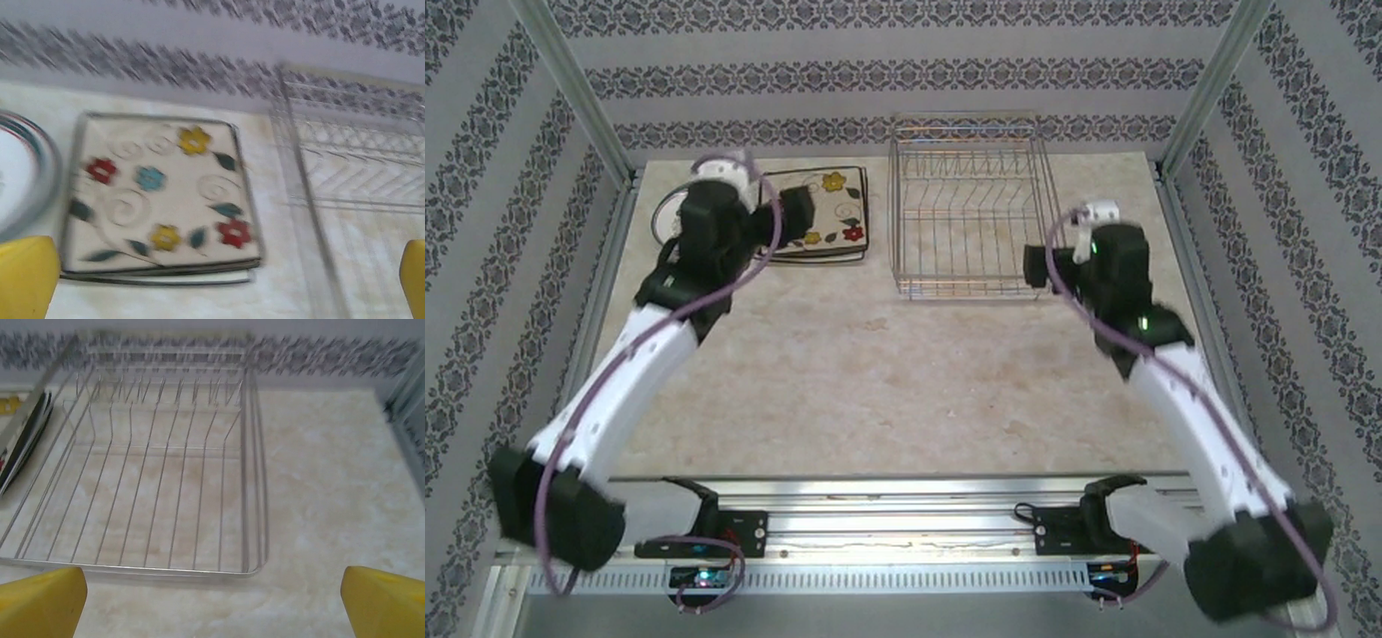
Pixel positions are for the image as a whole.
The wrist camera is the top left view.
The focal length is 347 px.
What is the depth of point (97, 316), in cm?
34.2
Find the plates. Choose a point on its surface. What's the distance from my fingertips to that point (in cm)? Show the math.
Where the fingertips would meet: pixel (229, 255), depth ≈ 9.4 cm
Plates: pixel (160, 206), depth ≈ 40.8 cm
Ahead = object depth − fingertip depth = 40.8 − 9.4 = 31.4 cm
Right of the fingertips ≈ -7.8 cm
Down from the fingertips ≈ 5.6 cm
Distance = √(ahead² + right² + down²) = √(31.4² + (-7.8)² + 5.6²) = 32.8 cm
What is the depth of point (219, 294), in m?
0.39
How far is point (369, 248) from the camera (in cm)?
48.5
